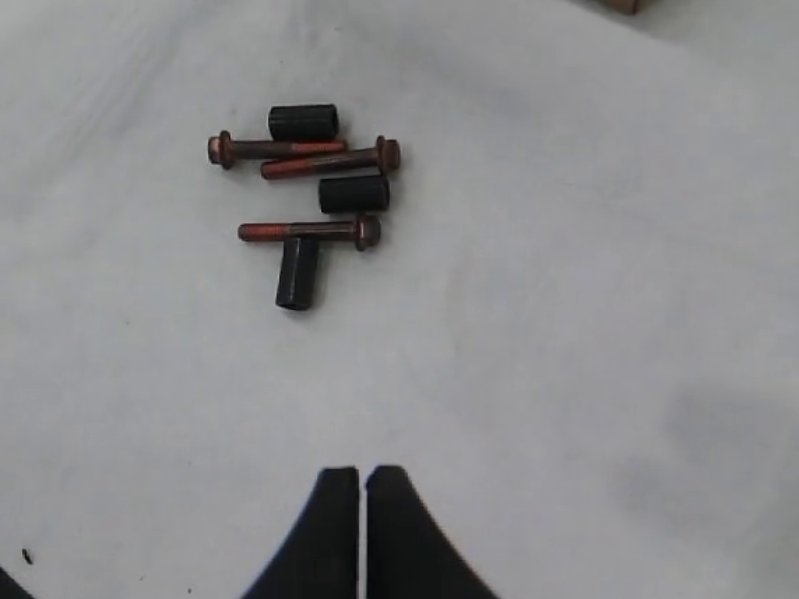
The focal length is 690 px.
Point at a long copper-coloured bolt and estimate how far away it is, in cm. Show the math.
Position in the image: (384, 157)
Opposite edges: (273, 160), (400, 154)
Size in the image = √((400 − 273)² + (160 − 154)²) = 127 px
Physical size ≈ 6.7 cm
Depth = focal length × physical size ÷ size in the image = 690 × 6.7 ÷ 127 = 36.4 cm
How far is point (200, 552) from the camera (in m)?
0.325
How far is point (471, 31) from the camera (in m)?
0.352
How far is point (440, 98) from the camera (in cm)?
34.9
